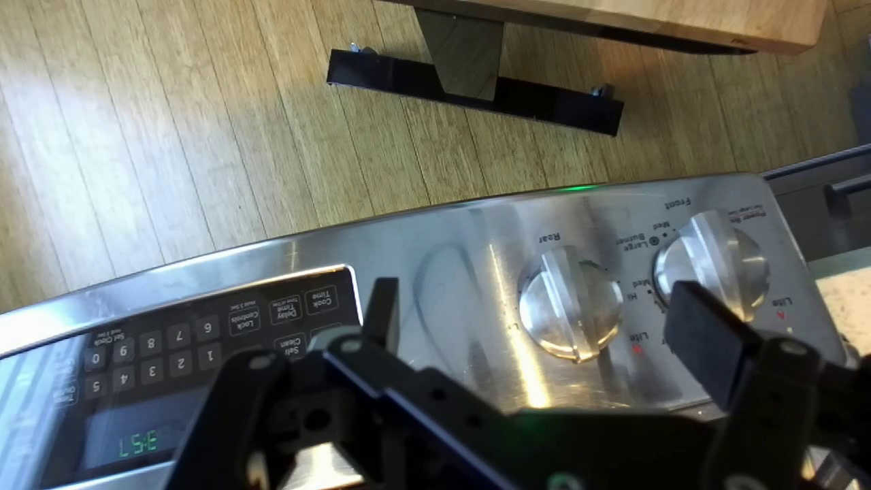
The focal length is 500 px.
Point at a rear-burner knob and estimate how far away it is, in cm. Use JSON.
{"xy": [569, 302], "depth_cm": 24.2}
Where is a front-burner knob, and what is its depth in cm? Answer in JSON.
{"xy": [710, 263], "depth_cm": 24.2}
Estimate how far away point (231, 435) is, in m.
0.088
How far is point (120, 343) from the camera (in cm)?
30.9
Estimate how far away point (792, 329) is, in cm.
25.5
